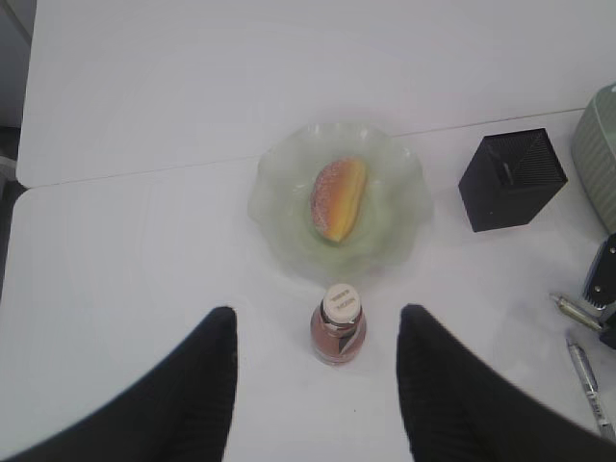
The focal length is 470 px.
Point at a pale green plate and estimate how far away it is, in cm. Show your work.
Position in the image: (397, 204)
Opposite edges: (271, 246), (414, 155)
Span in pixels = sqrt((414 - 271)^2 + (246 - 155)^2) = 169 px
True span ≈ 21.3 cm
Depth = focal length * true span / span in pixels = 470 * 21.3 / 169 = 59.2 cm
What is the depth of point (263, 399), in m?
0.517
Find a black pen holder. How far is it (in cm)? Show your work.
Position in the image: (514, 173)
Opposite edges: (459, 187), (564, 171)
Span in pixels = sqrt((564 - 459)^2 + (187 - 171)^2) = 106 px
True span ≈ 12.6 cm
Depth = focal length * true span / span in pixels = 470 * 12.6 / 106 = 55.9 cm
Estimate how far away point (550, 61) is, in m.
0.723
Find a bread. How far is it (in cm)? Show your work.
Position in the image: (341, 182)
Opposite edges: (326, 238), (346, 158)
Span in pixels = sqrt((346 - 326)^2 + (238 - 158)^2) = 82 px
True span ≈ 10.5 cm
Depth = focal length * true span / span in pixels = 470 * 10.5 / 82 = 60.2 cm
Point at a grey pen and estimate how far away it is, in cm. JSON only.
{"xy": [578, 355], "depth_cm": 52.3}
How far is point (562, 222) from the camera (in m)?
0.603
